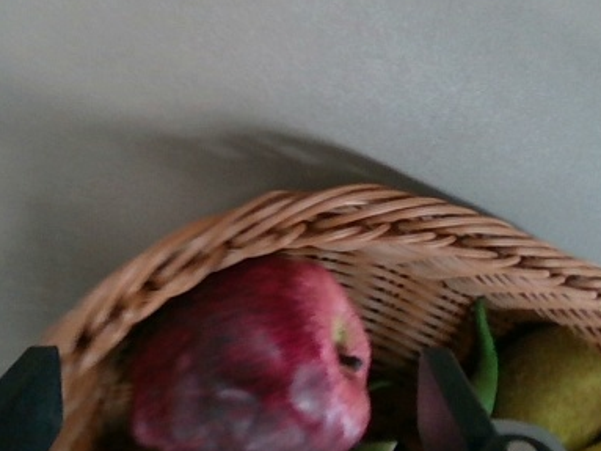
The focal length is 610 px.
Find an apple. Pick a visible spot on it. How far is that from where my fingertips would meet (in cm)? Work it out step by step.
Where the fingertips would meet: pixel (239, 383), depth ≈ 16.4 cm
Apple: pixel (250, 366), depth ≈ 18.1 cm
Ahead = object depth − fingertip depth = 18.1 − 16.4 = 1.7 cm
Right of the fingertips ≈ 0.2 cm
Down from the fingertips ≈ 0.2 cm
Distance = √(ahead² + right² + down²) = √(1.7² + 0.2² + 0.2²) = 1.7 cm
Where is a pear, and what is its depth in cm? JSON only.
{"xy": [560, 385], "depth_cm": 25.6}
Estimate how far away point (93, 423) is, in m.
0.23
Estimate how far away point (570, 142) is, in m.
0.28
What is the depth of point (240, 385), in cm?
18.1
